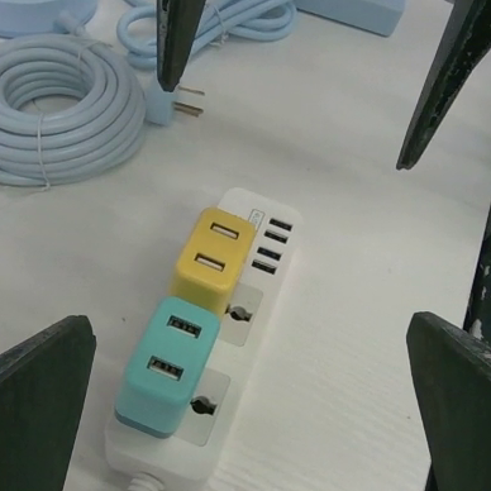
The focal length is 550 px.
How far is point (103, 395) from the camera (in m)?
0.259
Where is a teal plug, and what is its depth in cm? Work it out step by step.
Location: (165, 368)
Opposite edges: (140, 429), (191, 304)
Apparent size = √((191 − 140)² + (429 − 304)²) = 135 px
True size ≈ 5.0 cm
Distance from the camera = focal length × true size / apparent size = 550 × 5.0 / 135 = 20.4 cm
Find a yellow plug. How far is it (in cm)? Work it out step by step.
Location: (214, 254)
Opposite edges: (184, 246), (241, 271)
Apparent size = √((241 − 184)² + (271 − 246)²) = 62 px
True size ≈ 2.5 cm
Distance from the camera = focal length × true size / apparent size = 550 × 2.5 / 62 = 22.2 cm
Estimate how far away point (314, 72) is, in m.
0.440
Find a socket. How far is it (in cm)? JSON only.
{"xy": [176, 458], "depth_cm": 22.1}
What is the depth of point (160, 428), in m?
0.205
